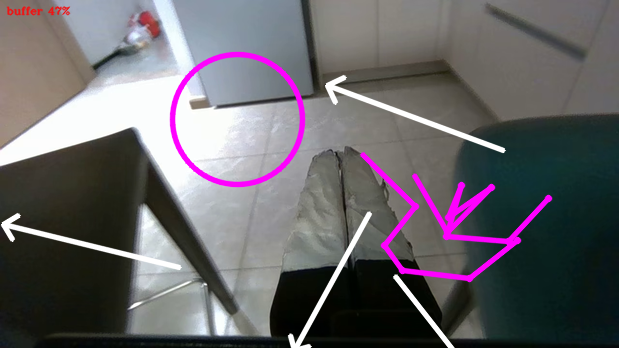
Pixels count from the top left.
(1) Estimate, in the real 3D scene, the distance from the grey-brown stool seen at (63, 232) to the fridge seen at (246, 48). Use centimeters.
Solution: I'd say 155.6 cm.
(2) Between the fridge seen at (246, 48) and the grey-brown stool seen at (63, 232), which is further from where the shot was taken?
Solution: The fridge is the farther one.
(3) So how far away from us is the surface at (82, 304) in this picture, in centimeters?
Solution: Its depth is about 25.9 cm.
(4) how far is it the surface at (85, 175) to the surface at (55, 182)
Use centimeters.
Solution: Somewhere around 3.4 cm.
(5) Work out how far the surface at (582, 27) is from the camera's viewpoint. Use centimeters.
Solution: Estimated at 73.8 cm.
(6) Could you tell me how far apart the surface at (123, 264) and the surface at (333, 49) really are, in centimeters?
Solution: Just about 164.7 cm.
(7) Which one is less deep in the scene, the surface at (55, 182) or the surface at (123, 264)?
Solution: The surface at (123, 264), it seems.
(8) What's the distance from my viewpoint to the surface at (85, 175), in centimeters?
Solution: Approximately 39.4 cm.
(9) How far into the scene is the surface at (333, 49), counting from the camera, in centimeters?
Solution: 171.5 cm from the camera.
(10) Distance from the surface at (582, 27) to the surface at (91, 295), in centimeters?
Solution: The distance is about 106.0 cm.
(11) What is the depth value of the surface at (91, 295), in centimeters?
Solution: The surface at (91, 295) sits about 26.4 cm away.
